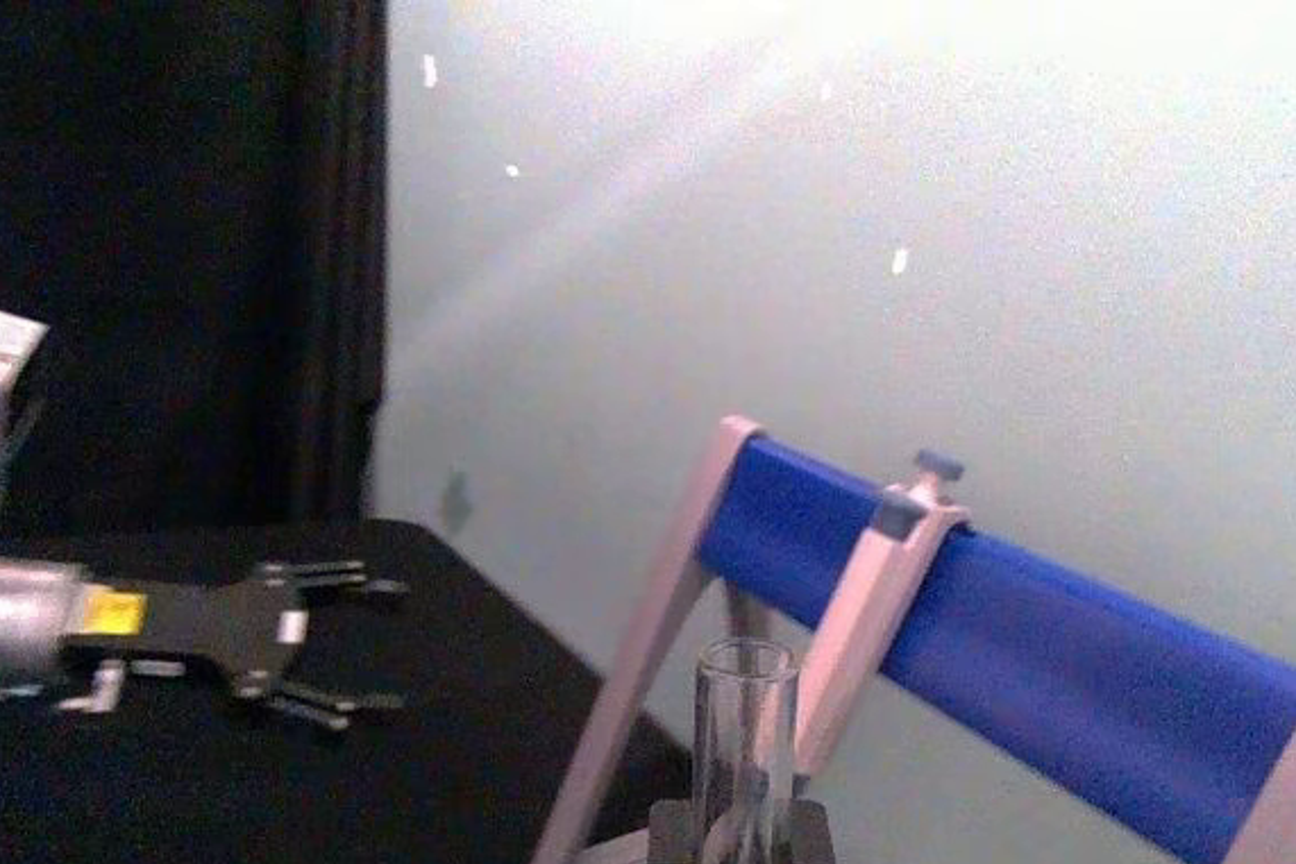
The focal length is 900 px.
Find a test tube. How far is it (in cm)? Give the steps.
Position in the image: (729, 776)
Edge pixels: (692, 821), (785, 825)
Size in the image = sqrt((785 - 692)**2 + (825 - 821)**2) = 93 px
Actual size ~ 1.5 cm
Distance = focal length * actual size / size in the image = 900 * 1.5 / 93 = 14.5 cm
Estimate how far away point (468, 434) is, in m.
0.889
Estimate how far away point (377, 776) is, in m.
0.566
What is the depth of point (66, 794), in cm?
49.7
